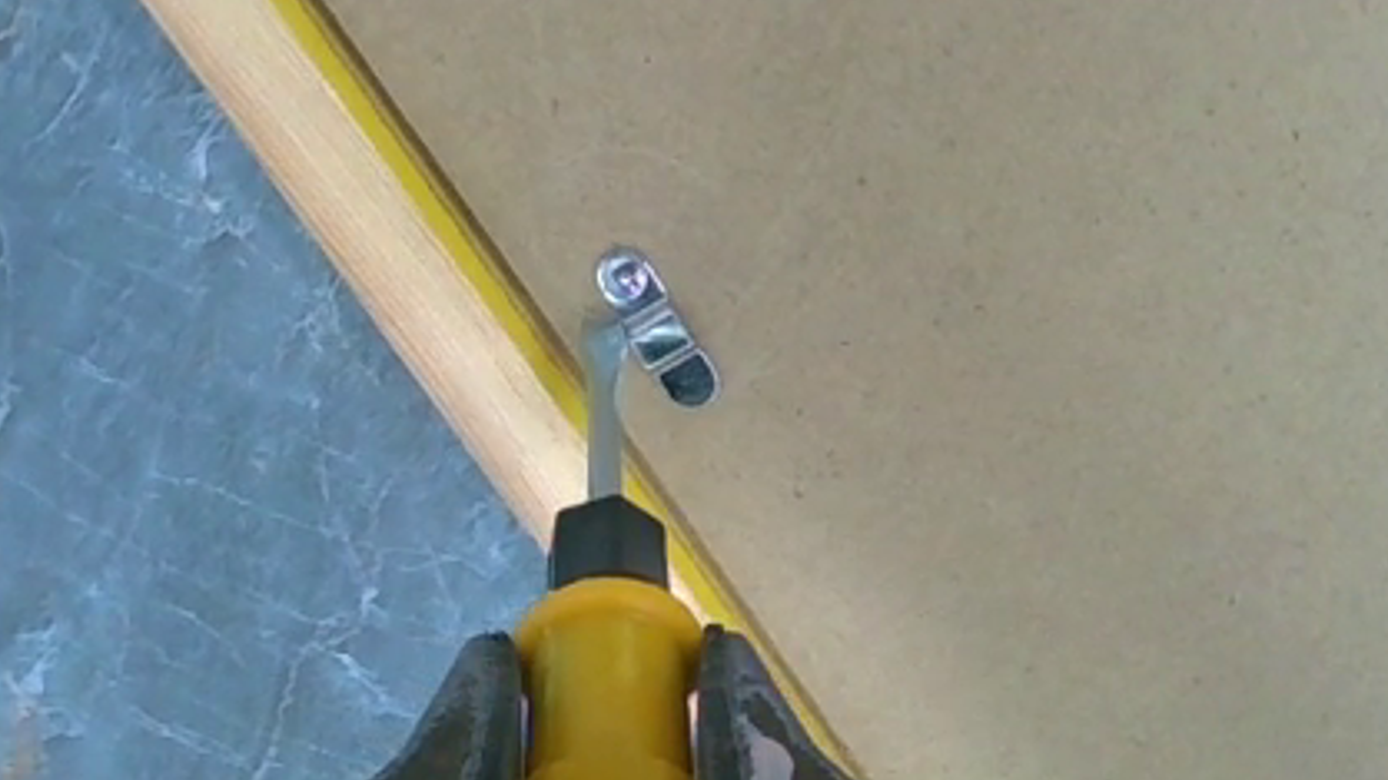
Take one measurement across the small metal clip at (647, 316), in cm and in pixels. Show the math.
Physical span ≈ 2.4 cm
Endpoints: (608, 255), (702, 403)
Apparent span = sqrt((702 - 608)^2 + (403 - 255)^2) = 175 px
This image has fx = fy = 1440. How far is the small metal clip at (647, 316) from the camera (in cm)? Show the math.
Depth = focal length * physical span / apparent span = 1440 * 2.4 / 175 = 19.7 cm
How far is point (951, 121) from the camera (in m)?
0.176
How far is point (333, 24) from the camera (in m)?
0.189
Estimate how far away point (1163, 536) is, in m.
0.191
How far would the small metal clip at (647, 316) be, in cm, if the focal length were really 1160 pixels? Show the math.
Depth = focal length * physical span / apparent span = 1160 * 2.4 / 175 = 15.9 cm
